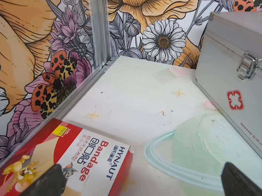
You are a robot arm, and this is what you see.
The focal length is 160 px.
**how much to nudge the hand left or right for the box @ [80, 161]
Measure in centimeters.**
Left by 7.6 cm

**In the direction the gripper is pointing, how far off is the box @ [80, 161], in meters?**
Approx. 0.070 m

